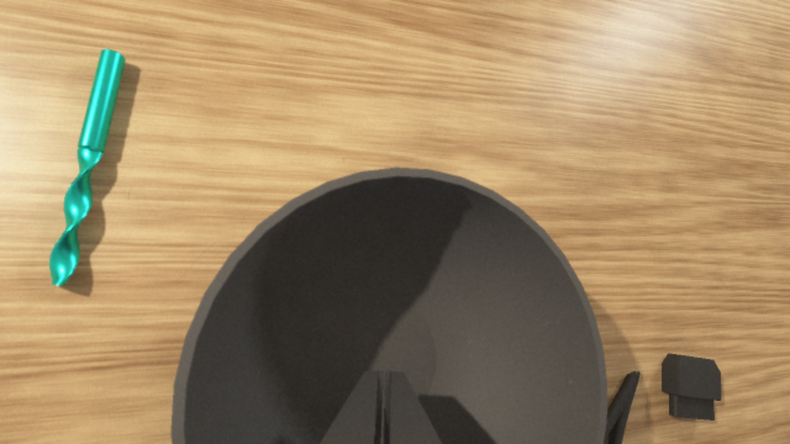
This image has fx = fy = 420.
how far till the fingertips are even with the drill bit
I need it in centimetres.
3.1 centimetres
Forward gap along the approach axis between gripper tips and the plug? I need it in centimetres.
5.2 centimetres
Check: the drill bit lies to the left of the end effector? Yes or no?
yes
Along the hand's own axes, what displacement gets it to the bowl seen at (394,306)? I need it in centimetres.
right by 0.4 centimetres, up by 0.7 centimetres, forward by 3.8 centimetres
